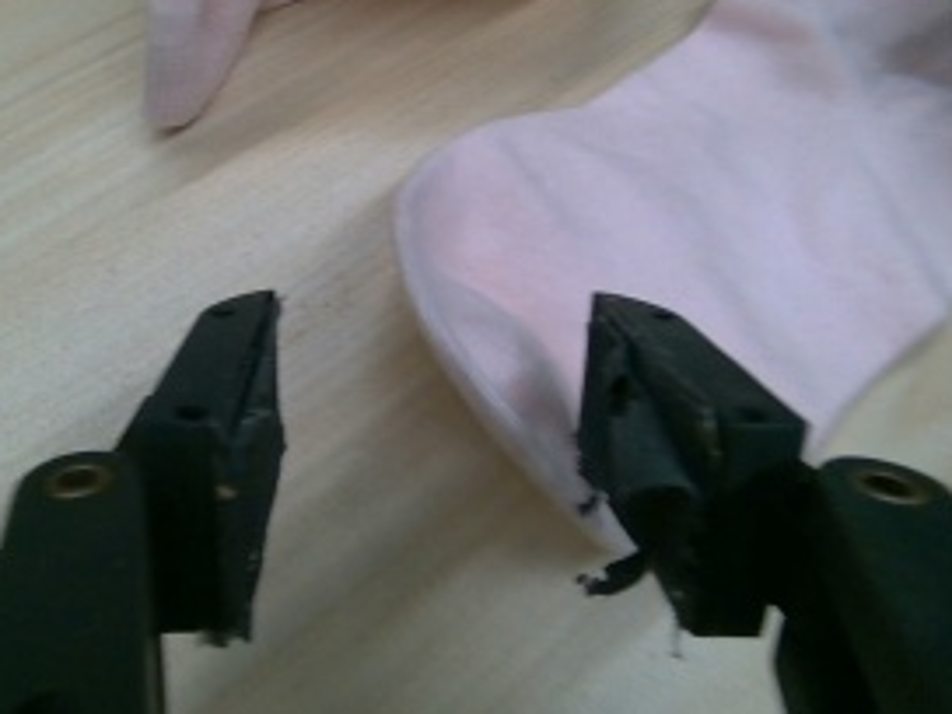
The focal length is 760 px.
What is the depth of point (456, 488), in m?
0.129
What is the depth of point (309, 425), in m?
0.131
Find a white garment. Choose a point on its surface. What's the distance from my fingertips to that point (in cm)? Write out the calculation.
Where the fingertips would meet: at (432, 365), depth: about 11.4 cm
White garment: at (792, 190), depth: about 16.2 cm
Ahead = object depth - fingertip depth = 16.2 - 11.4 = 4.8 cm
Right of the fingertips: about 8.1 cm
Down from the fingertips: about -3.4 cm
Total distance = sqrt(ahead^2 + right^2 + down^2) = sqrt(4.8^2 + 8.1^2 + (-3.4)^2) = 10.0 cm
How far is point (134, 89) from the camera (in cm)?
15.8
